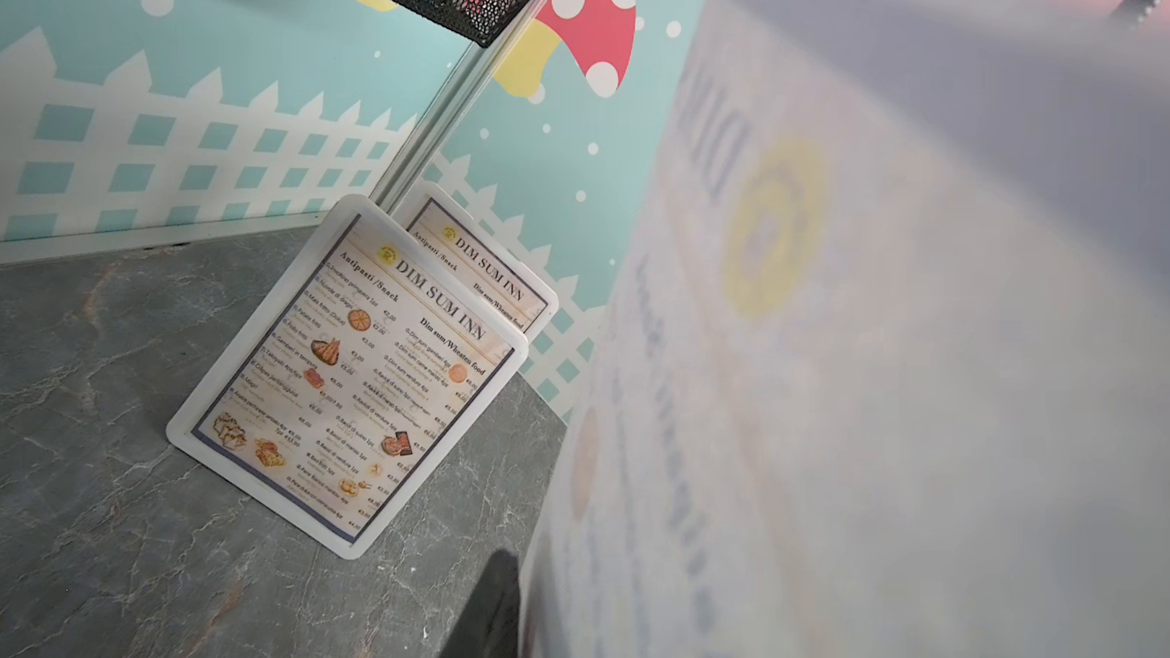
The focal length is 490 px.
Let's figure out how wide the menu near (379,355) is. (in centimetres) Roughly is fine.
About 14 cm

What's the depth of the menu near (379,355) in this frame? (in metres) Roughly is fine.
About 0.36 m

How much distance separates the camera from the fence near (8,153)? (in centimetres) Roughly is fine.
About 34 cm

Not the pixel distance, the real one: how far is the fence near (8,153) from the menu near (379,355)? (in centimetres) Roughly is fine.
About 29 cm

